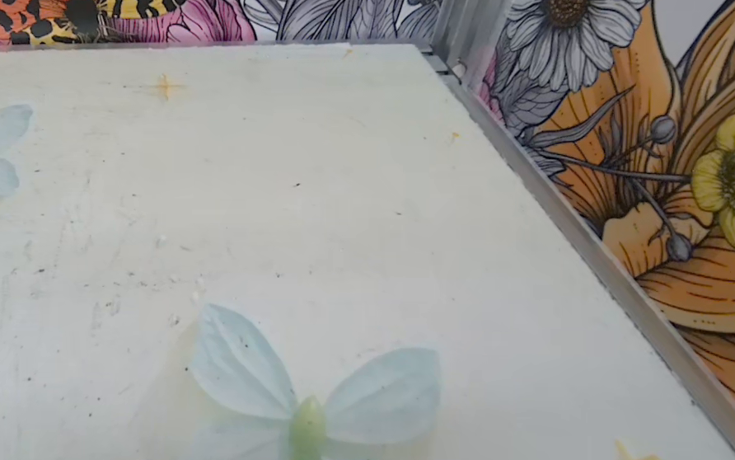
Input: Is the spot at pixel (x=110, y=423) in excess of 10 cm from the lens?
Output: yes
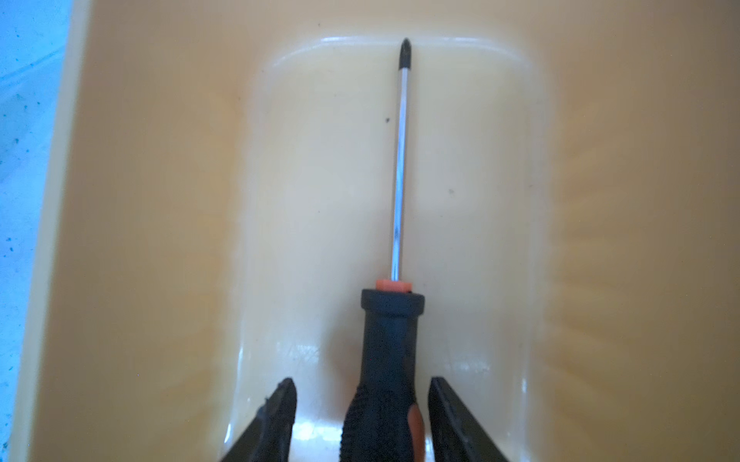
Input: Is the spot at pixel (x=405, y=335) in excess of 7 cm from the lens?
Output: yes
